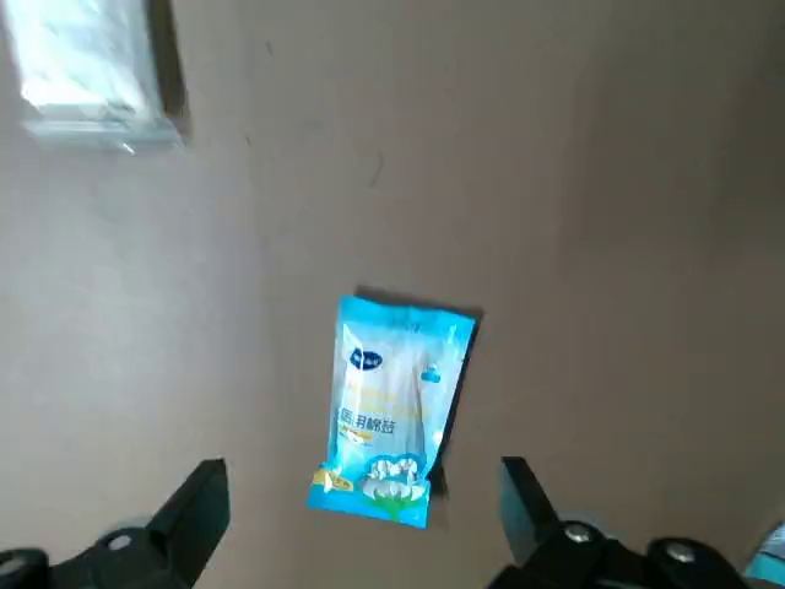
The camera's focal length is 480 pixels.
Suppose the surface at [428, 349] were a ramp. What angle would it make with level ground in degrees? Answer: 3°
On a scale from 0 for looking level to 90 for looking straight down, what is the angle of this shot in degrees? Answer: 73°
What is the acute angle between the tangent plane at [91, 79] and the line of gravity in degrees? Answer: 86°
